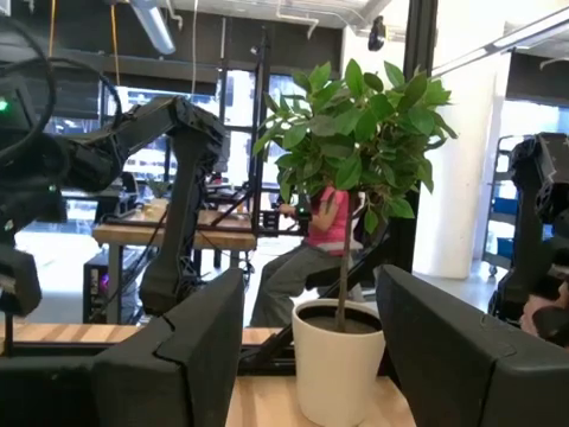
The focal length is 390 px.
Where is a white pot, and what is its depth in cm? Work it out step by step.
Pixel: (337, 356)
Edge pixels: (296, 362), (378, 362)
Size in the image = 378 - 296 = 82 px
True size ≈ 11.0 cm
Distance = focal length × true size / size in the image = 390 × 11.0 / 82 = 52.3 cm
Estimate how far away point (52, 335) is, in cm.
69.5
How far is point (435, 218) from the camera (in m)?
4.091
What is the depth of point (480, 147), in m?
3.963
